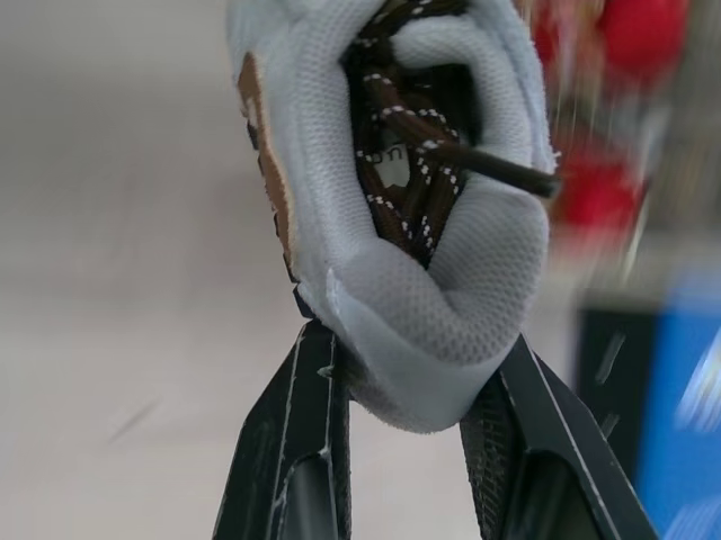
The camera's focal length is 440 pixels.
Question: Locate a light grey shoe and estimate the distance from the camera (cm). (Use 'None' if it's out of view.)
Answer: [393, 169], 7.3 centimeters

Question: Tell me the distance from the viewpoint to the point at [438, 179].
Answer: approx. 7.0 centimeters

